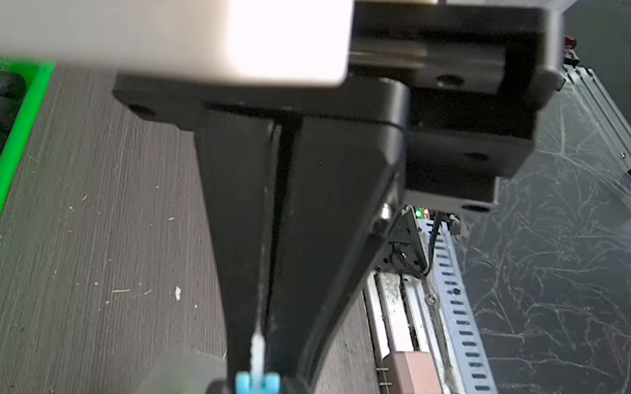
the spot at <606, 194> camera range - 80 cm
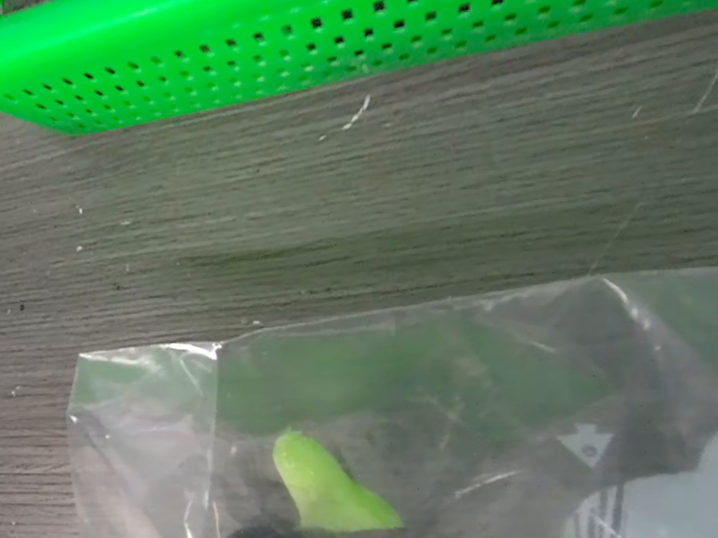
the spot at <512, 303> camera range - 20 cm
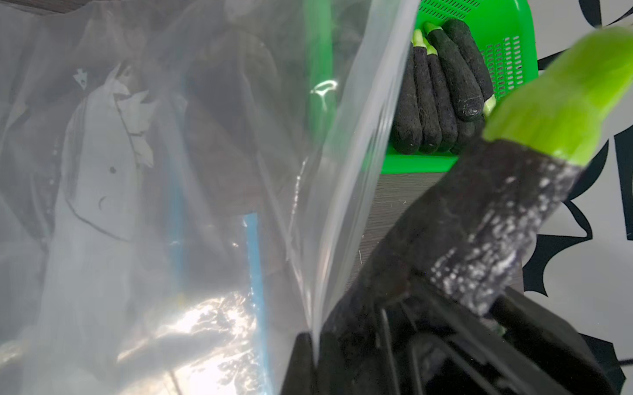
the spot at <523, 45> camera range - 42 cm
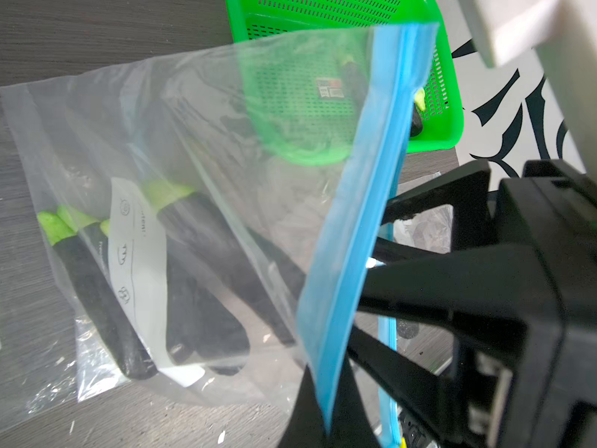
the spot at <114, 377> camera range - 27 cm
